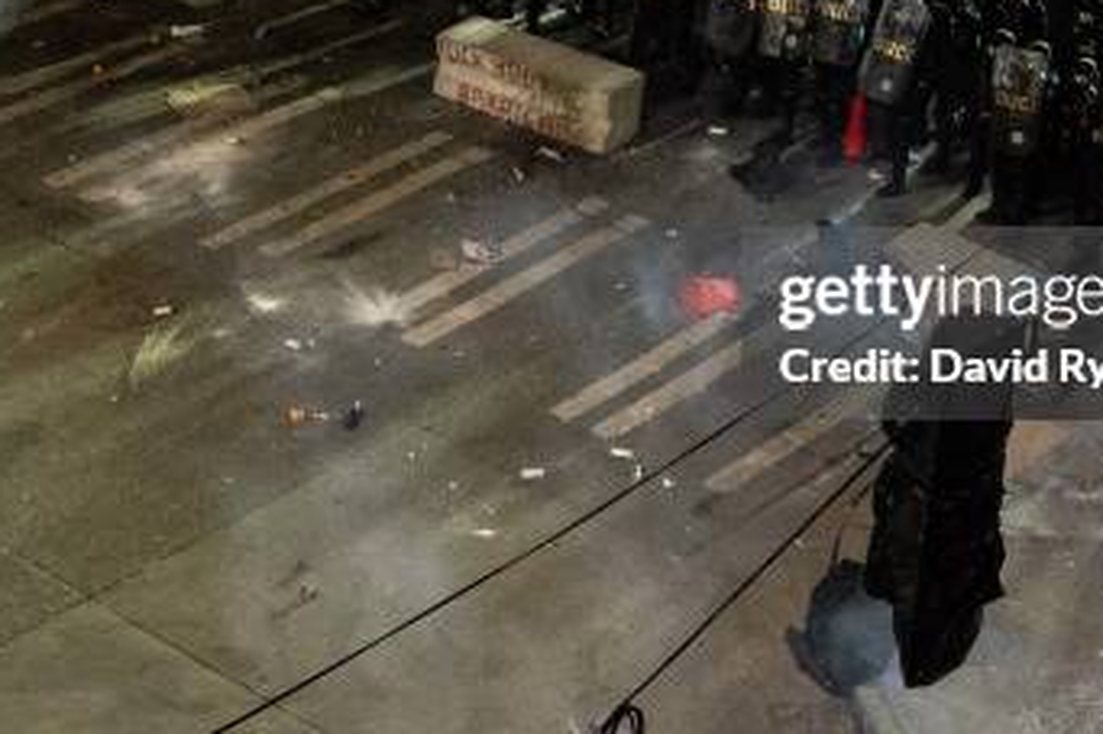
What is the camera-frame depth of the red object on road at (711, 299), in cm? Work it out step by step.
Edge pixels: (682, 296), (740, 296)
Physical size across the line of sight ≈ 34.2 cm
Size in pixels = 740 − 682 = 58 px
Focal length ≈ 2850 px
Distance = focal length × physical size / size in pixels = 2850 × 34.2 / 58 = 1680.5 cm
